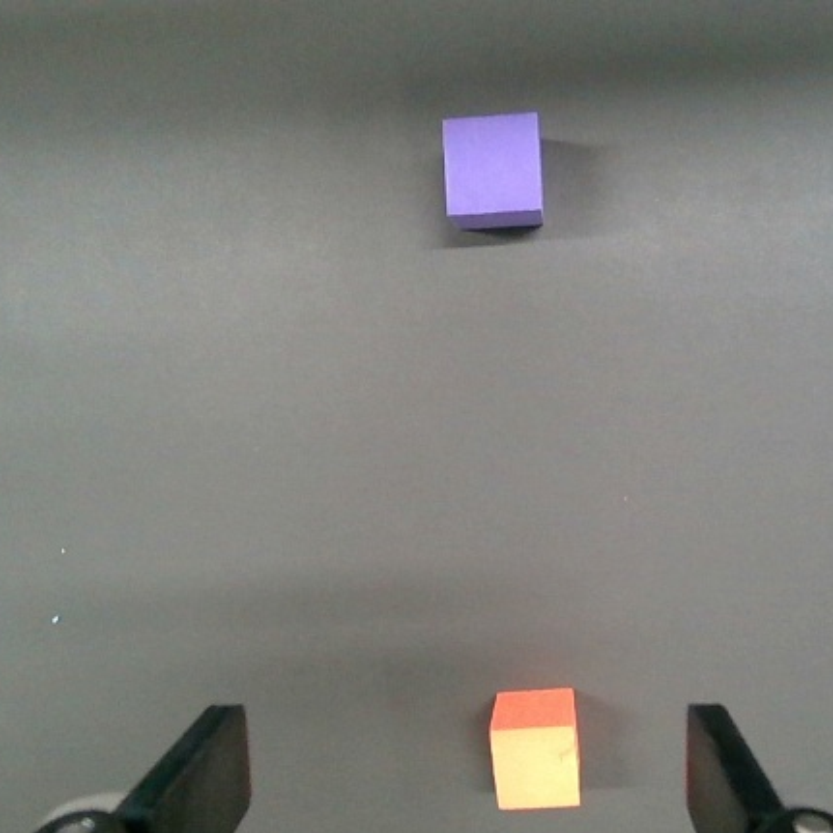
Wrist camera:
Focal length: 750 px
Prompt: Find the true width of the orange block near [536, 746].
A. 141 millimetres
B. 666 millimetres
C. 307 millimetres
D. 65 millimetres
Response: D

Prompt: How far does the orange block near [536, 746] lie from the point of view of this shot?
A. 533 millimetres
B. 140 millimetres
C. 274 millimetres
D. 72 millimetres
Response: A

Prompt: How far does the purple block near [493, 169] sit from the orange block near [536, 746]?
A. 396 millimetres
B. 2271 millimetres
C. 709 millimetres
D. 1269 millimetres
Response: A

